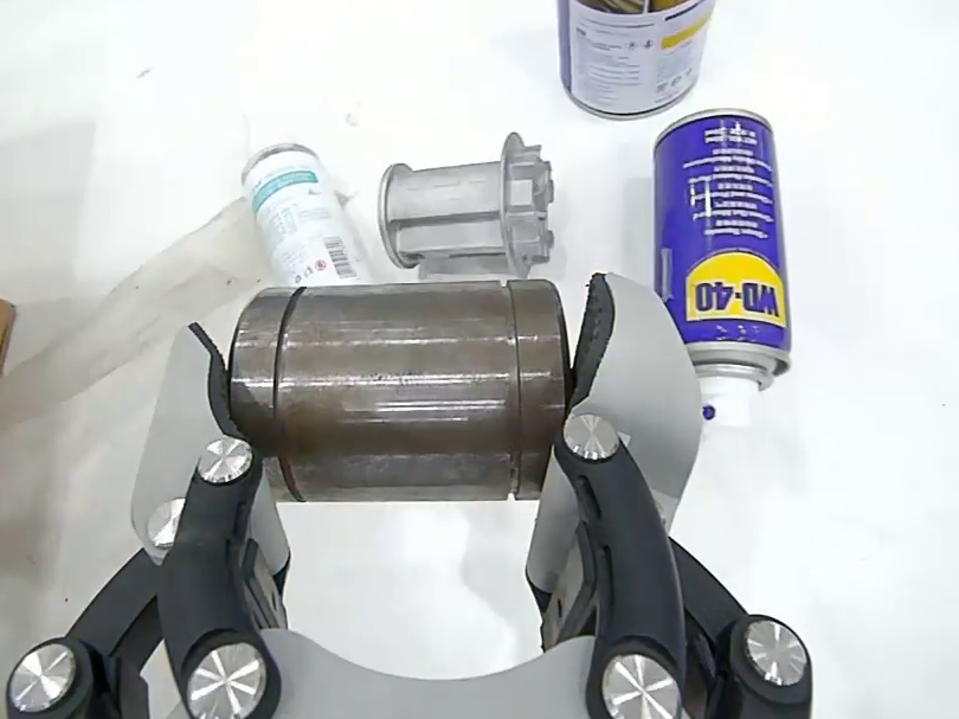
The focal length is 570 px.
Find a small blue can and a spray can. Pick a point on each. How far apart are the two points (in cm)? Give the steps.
Small blue can: pixel (720, 262), depth ≈ 18.5 cm
Spray can: pixel (310, 241), depth ≈ 24.3 cm
Difference across the image ≈ 14.9 cm
Depth difference = 24.3 − 18.5 = 5.8 cm
Straight-line distance = √(difference across the image² + depth difference²) = √(14.9² + 5.8²) = 16.0 cm
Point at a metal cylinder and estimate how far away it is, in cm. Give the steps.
Position in the image: (405, 387)
Opposite edges: (397, 284), (401, 499)
Size in pixels = √((401 − 397)² + (499 − 284)²) = 215 px
True size ≈ 4.3 cm
Distance = focal length × true size ÷ size in pixels = 570 × 4.3 ÷ 215 = 11.4 cm
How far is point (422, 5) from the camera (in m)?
0.323
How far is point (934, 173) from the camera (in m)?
0.219
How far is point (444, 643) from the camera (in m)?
0.208
